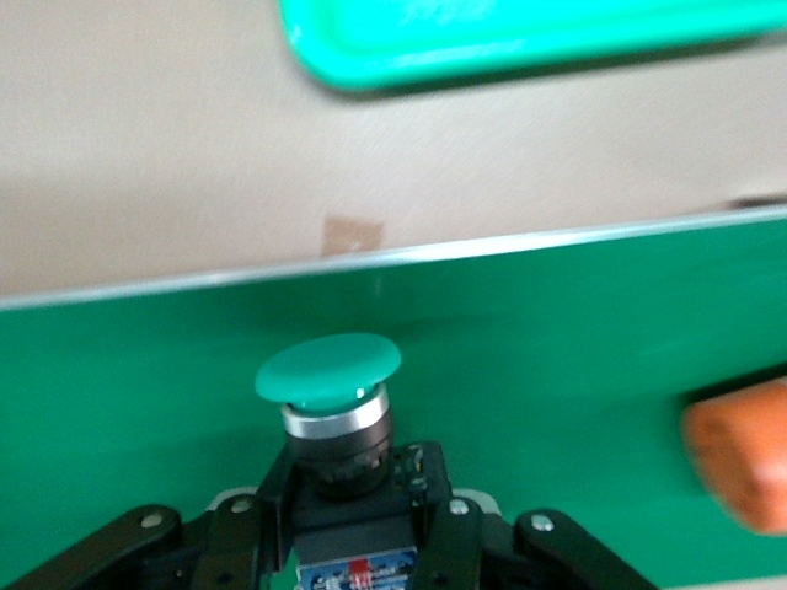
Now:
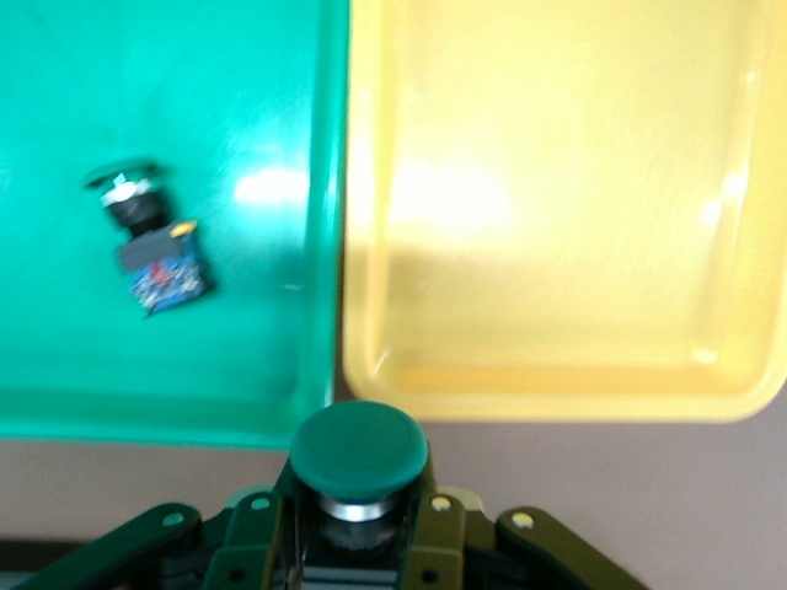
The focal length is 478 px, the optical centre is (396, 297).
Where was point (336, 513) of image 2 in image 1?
moved
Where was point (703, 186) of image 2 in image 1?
out of view
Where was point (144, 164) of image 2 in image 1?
out of view
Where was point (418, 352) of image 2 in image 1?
out of view
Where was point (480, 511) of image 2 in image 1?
on the gripper
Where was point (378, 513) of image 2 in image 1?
moved
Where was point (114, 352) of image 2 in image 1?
out of view
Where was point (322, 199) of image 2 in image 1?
out of view
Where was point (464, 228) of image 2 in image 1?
out of view
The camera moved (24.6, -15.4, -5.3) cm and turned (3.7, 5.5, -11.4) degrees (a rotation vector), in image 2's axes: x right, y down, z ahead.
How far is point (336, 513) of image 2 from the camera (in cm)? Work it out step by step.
Match in image 1: it moved, so can't triangulate
Estimated depth ≈ 11.8 cm
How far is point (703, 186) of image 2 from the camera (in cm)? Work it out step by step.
Match in image 1: out of view, so can't triangulate
Estimated depth ≈ 28.9 cm
